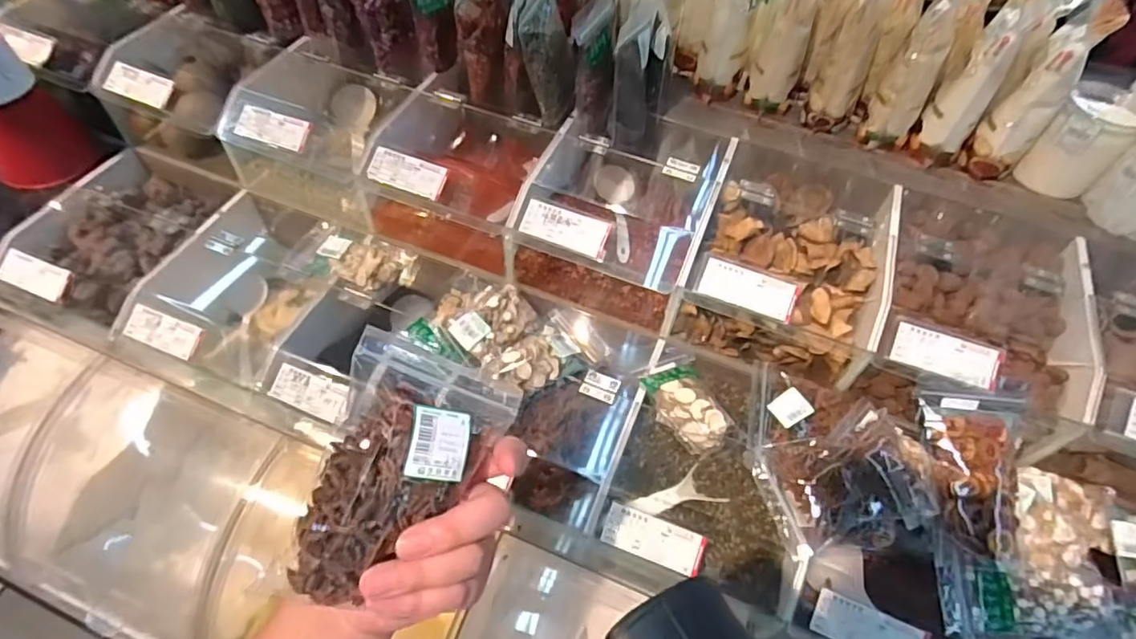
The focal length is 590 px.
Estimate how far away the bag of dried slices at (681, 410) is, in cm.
62.0
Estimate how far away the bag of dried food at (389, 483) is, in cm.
30.6
